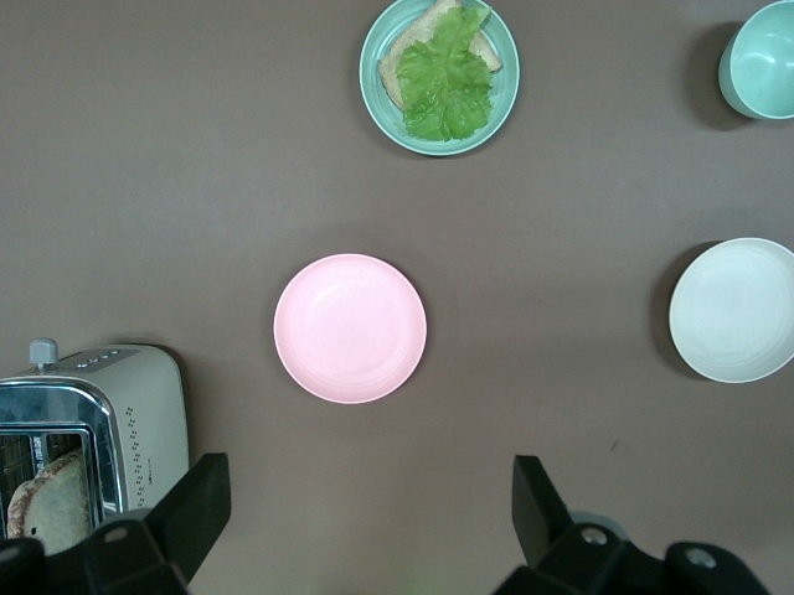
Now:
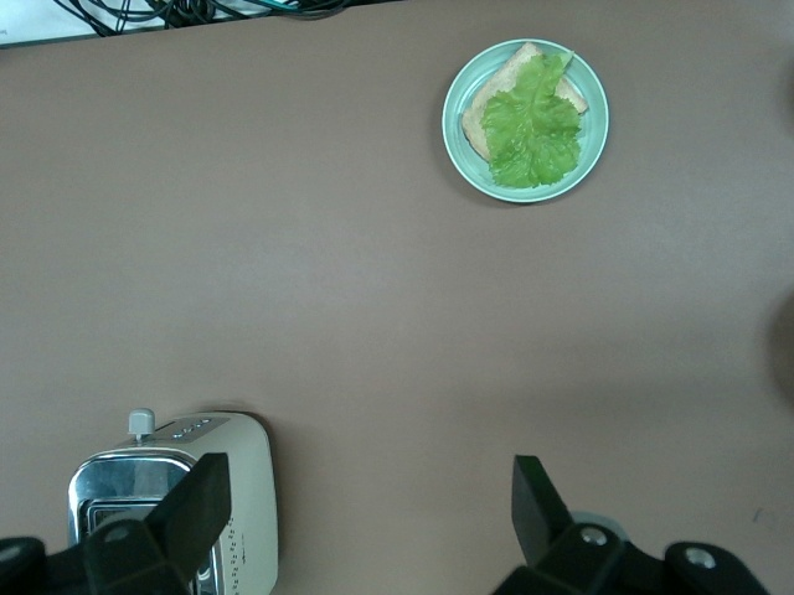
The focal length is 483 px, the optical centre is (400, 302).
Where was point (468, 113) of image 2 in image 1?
[386, 60]
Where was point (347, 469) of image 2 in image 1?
[257, 401]
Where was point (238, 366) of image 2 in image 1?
[150, 300]
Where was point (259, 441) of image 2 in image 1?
[171, 373]
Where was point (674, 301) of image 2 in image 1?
[564, 258]
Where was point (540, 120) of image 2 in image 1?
[454, 75]
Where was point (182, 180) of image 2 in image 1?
[87, 104]
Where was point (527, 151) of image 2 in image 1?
[440, 105]
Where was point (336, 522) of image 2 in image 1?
[246, 449]
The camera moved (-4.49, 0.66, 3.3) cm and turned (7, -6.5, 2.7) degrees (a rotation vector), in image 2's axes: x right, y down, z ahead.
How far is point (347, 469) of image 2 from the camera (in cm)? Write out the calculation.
Match in image 1: (257, 401)
Lens distortion: small
With the camera's turn undone = (257, 401) rotated by (-7, 6.5, -2.7) degrees = (317, 466)
Shift in x = 317 - 347 = -30 px
Pixels from centre = 317 - 400 = -83 px
Depth = (focal length * move right - pixels from centre * move ahead) / shift = (483 * (-4.49) - (-83) * 3.3) / (-30) = (-2168.67 - (-273.9)) / (-30) = -1894.77 / (-30) = 63.2 cm
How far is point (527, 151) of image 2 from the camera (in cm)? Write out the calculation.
Match in image 1: (440, 105)
Lens distortion: small
With the camera's turn undone = (440, 105) rotated by (-7, 6.5, -2.7) degrees = (485, 166)
Shift in x = 485 - 527 = -42 px
Pixels from centre = 485 - 400 = 85 px
Depth = (focal length * move right - pixels from centre * move ahead) / shift = (483 * (-4.49) - 85 * 3.3) / (-42) = (-2168.67 - 280.5) / (-42) = -2449.17 / (-42) = 58.3 cm
